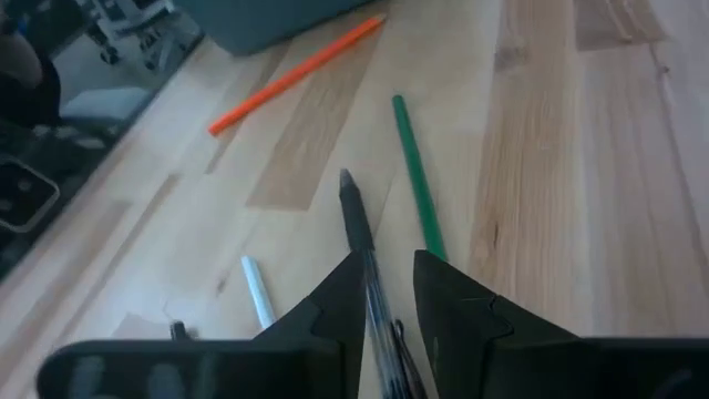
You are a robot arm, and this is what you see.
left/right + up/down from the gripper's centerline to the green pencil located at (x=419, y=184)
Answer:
21 millimeters right, 0 millimeters up
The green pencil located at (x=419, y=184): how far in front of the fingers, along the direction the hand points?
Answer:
~76 millimeters
